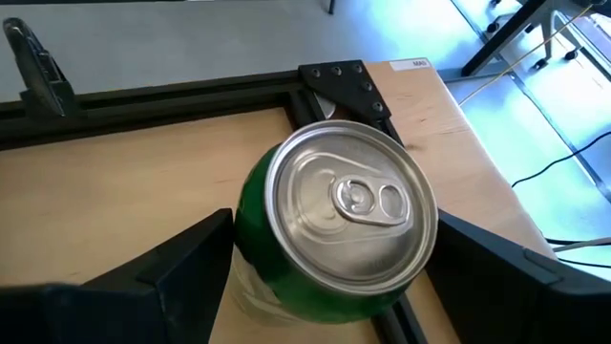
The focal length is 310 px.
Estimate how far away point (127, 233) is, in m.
0.183
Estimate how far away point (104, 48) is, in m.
1.239
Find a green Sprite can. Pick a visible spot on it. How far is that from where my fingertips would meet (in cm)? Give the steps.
Where the fingertips would meet: pixel (335, 225), depth ≈ 10.9 cm
Green Sprite can: pixel (334, 229), depth ≈ 8.8 cm
Ahead = object depth − fingertip depth = 8.8 − 10.9 = -2.1 cm
Right of the fingertips ≈ -0.2 cm
Down from the fingertips ≈ -0.2 cm
Total distance = √(ahead² + right² + down²) = √((-2.1)² + (-0.2)² + (-0.2)²) = 2.1 cm
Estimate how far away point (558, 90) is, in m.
2.001
